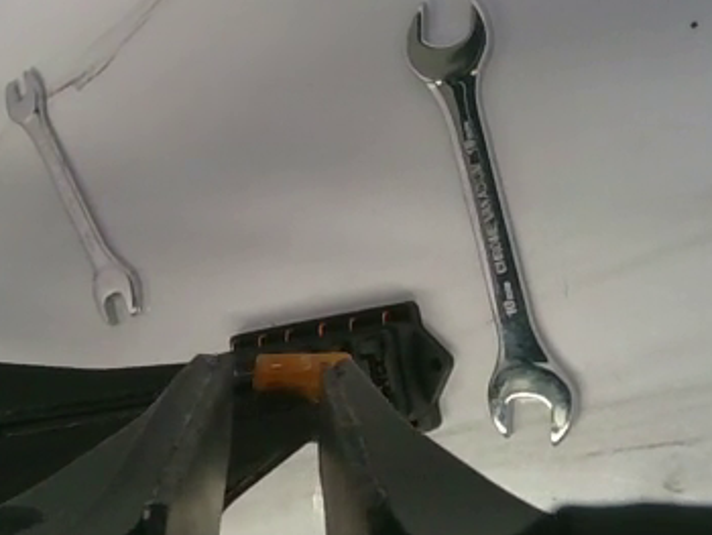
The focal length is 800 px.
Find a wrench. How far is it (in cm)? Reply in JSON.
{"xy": [523, 375], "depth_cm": 29.7}
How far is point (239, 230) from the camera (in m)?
0.373
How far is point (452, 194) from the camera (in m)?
0.312
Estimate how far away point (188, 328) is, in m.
0.396
